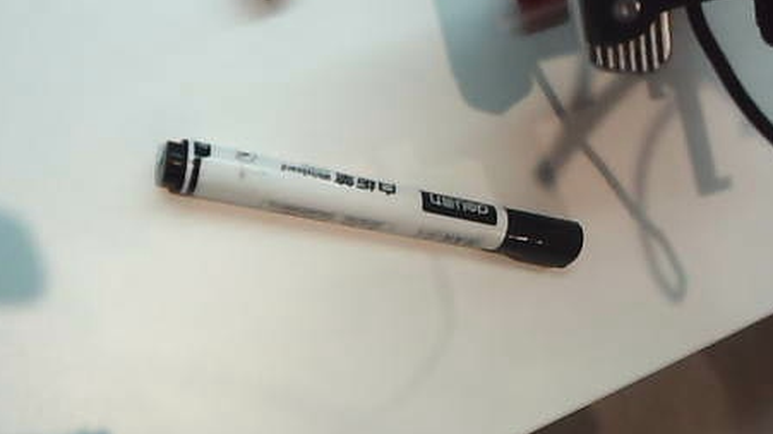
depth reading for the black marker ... 22 centimeters
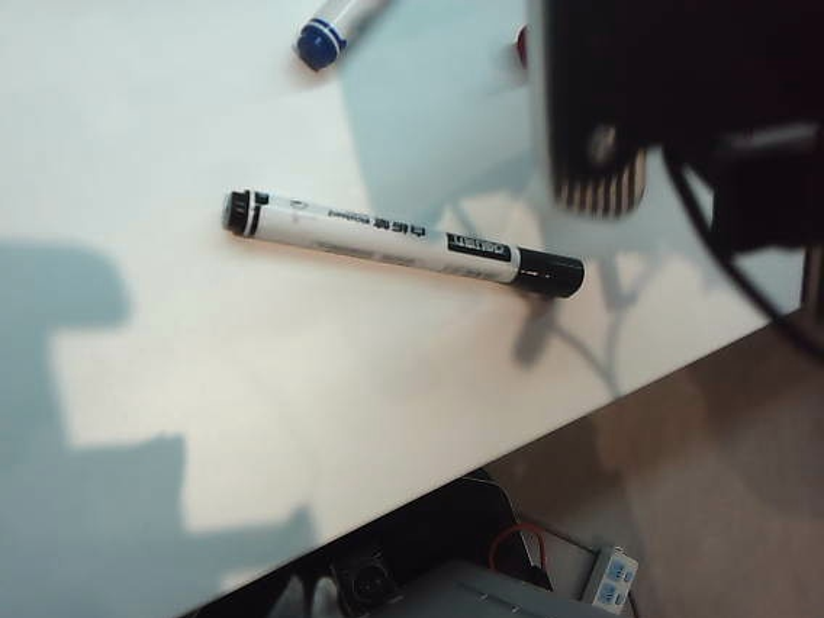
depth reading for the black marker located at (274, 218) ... 23 centimeters
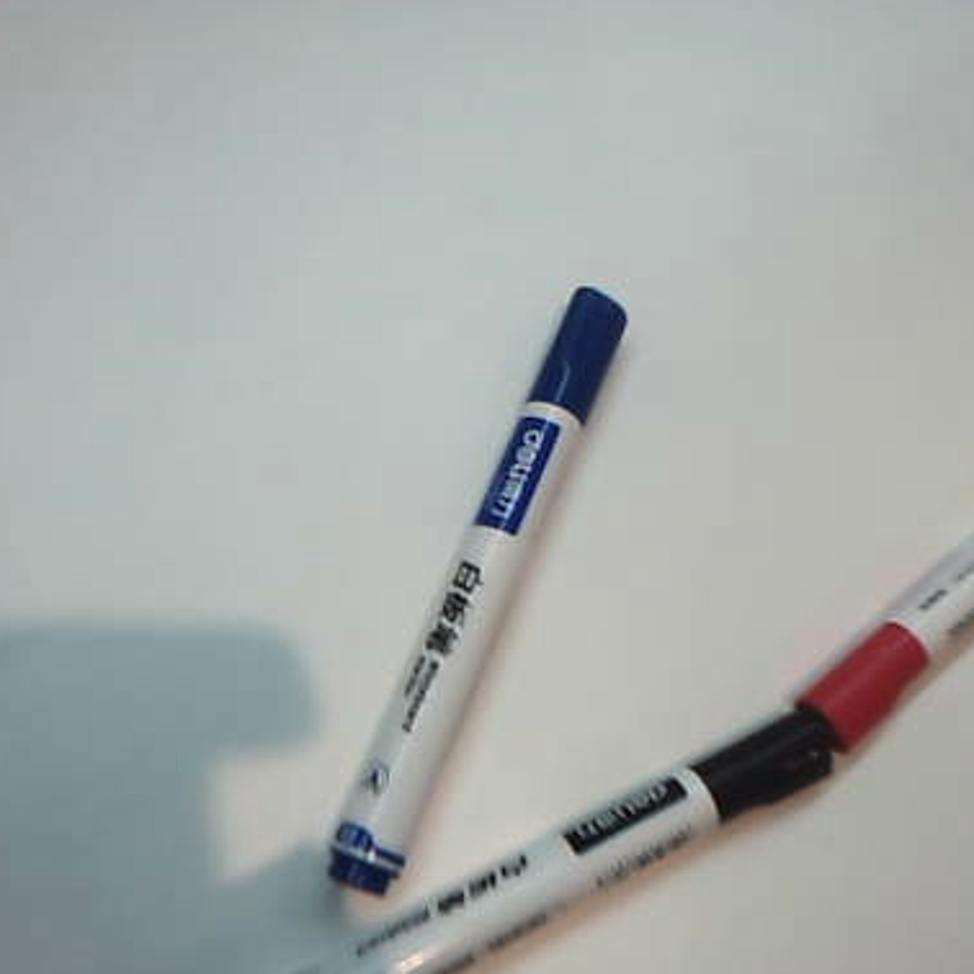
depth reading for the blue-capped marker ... 25 centimeters
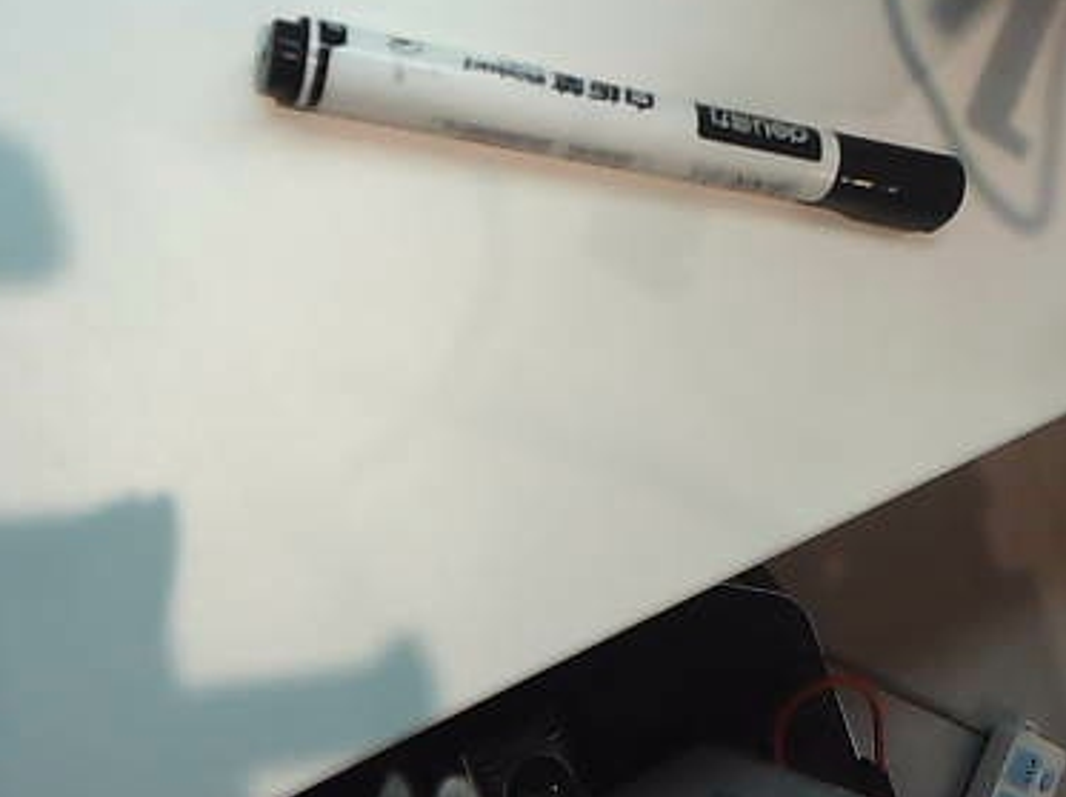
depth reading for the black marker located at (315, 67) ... 22 centimeters
